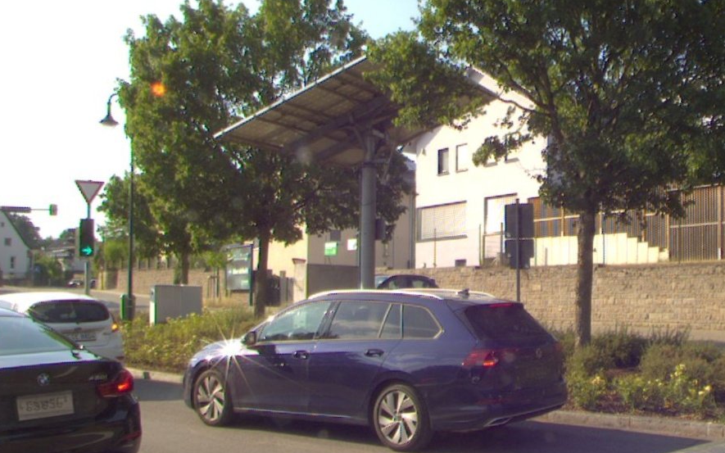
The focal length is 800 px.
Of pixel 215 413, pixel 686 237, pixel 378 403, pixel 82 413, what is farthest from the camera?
pixel 686 237

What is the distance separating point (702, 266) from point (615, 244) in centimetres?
616

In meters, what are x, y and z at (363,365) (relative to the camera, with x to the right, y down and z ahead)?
(0.02, 1.27, 7.66)

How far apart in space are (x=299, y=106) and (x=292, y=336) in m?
6.50

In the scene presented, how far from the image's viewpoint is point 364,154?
17.6 metres

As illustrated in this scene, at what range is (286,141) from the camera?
1601cm

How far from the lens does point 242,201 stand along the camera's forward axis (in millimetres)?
19180

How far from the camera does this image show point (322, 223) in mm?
21241

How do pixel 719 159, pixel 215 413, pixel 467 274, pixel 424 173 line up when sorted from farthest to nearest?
pixel 424 173, pixel 467 274, pixel 719 159, pixel 215 413

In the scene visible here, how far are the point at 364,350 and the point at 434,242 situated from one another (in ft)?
117

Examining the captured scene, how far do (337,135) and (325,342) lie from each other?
8.69 meters

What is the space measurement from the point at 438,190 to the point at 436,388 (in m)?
36.4

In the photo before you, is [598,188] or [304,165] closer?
[598,188]

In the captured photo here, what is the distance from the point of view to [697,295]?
23.9 meters

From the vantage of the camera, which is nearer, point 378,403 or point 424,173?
point 378,403

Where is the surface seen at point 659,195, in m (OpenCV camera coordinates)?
(4.58, -0.48, 12.00)

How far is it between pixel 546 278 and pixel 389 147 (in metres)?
14.1

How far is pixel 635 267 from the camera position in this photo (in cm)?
2641

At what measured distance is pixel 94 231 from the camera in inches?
1028

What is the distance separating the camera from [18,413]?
537cm

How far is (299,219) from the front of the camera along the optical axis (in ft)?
61.5

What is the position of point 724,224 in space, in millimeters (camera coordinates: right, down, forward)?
(12141, -124, 25657)

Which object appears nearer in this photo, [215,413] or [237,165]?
[215,413]
